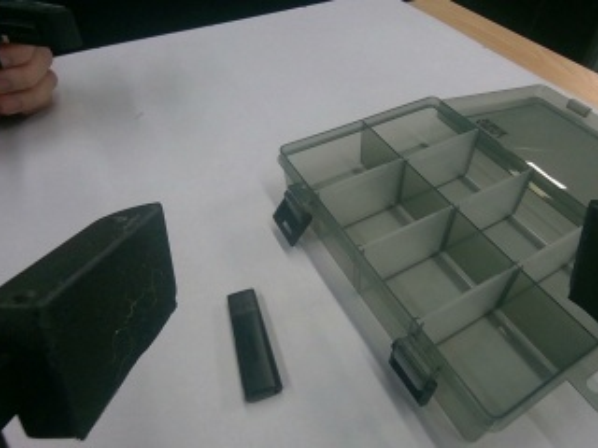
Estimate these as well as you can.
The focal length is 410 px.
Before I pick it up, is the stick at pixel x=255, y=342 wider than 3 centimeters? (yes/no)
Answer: no
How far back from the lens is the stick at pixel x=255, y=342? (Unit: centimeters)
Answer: 20.8 centimeters
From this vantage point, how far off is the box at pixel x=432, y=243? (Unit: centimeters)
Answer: 24.3 centimeters
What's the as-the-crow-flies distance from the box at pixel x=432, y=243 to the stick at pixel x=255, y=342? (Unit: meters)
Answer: 0.116 meters
